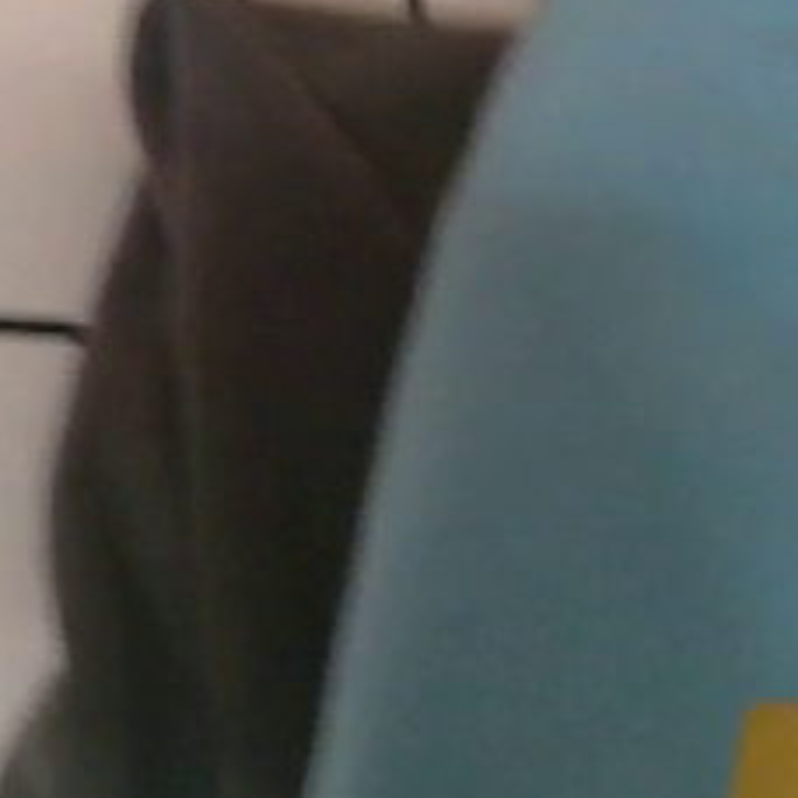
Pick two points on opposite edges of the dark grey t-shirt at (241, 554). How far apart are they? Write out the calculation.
Physical size ≈ 3.9 cm
Edge pixels: (53, 512), (343, 578)
Size in pixels = √((343 - 53)² + (578 - 512)²) = 297 px
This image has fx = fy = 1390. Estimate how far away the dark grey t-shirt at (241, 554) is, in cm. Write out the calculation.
Depth = focal length · physical size / size in pixels = 1390 · 3.9 / 297 = 18.3 cm
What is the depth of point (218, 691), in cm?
17.1
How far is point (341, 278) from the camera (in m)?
0.204
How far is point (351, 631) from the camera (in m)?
0.170
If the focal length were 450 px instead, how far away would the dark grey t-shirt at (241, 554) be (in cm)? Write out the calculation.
Depth = focal length · physical size / size in pixels = 450 · 3.9 / 297 = 5.9 cm
